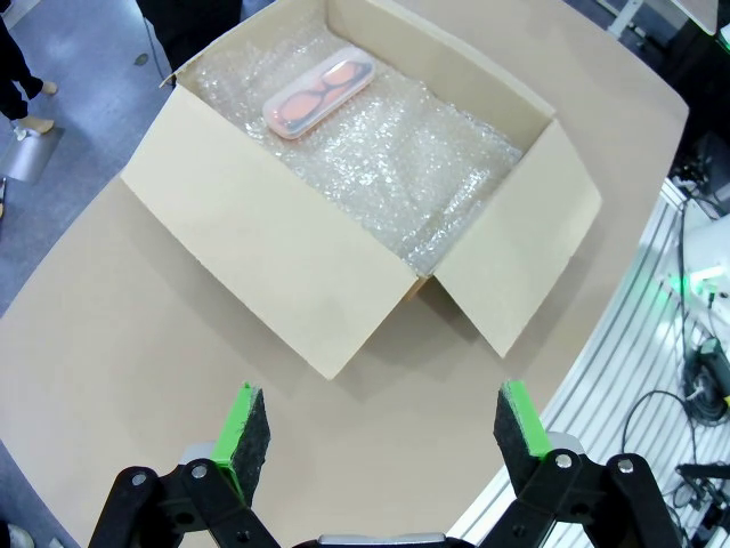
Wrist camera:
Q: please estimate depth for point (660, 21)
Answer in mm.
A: 1895 millimetres
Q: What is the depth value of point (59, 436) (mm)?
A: 379 millimetres
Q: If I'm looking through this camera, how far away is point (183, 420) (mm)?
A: 404 millimetres
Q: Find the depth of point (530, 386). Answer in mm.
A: 441 millimetres
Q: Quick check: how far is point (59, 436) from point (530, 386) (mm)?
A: 570 millimetres
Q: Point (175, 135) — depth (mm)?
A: 401 millimetres
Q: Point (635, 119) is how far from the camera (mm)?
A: 562 millimetres
